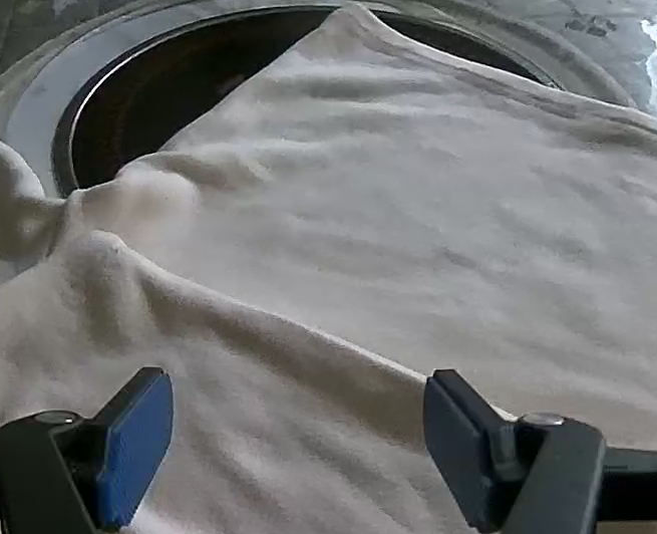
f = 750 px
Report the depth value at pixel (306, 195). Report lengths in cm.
about 28.4cm
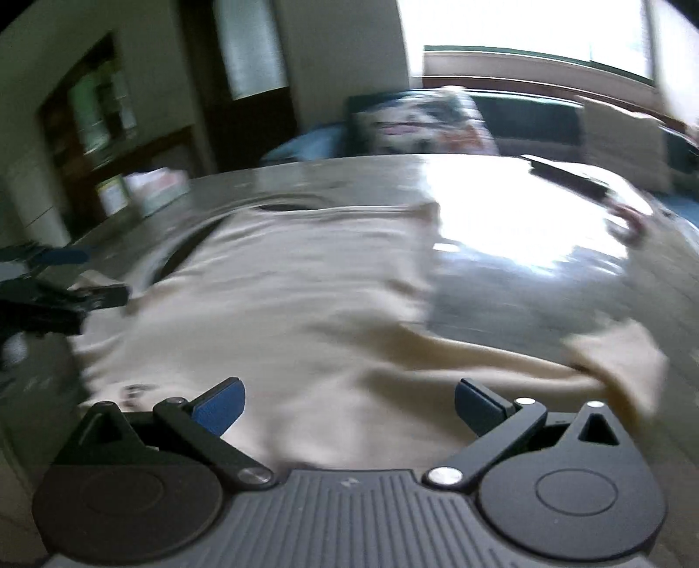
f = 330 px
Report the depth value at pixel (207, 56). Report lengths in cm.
about 186.8cm
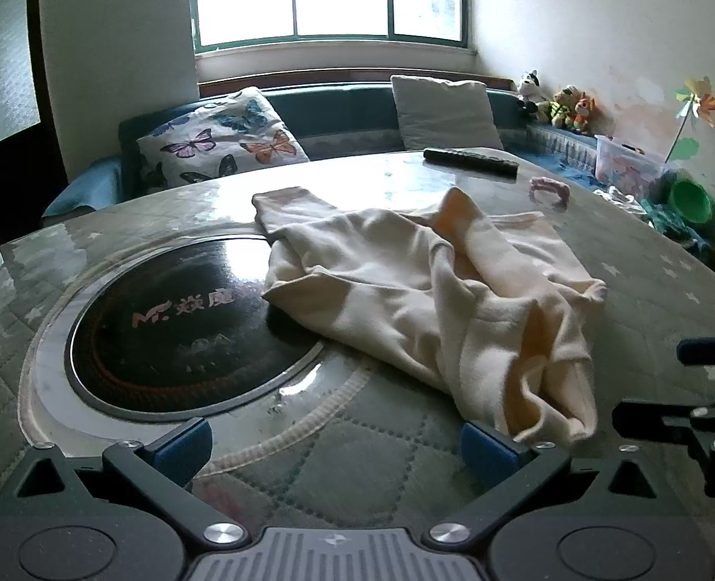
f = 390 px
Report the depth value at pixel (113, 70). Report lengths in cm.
about 141.3cm
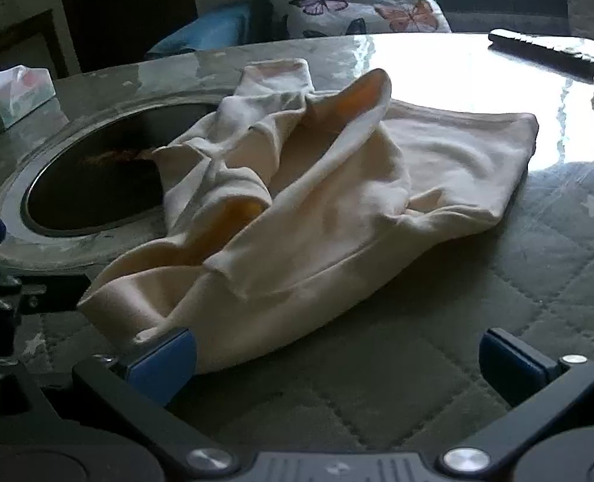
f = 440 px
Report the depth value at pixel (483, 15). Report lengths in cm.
about 157.3cm
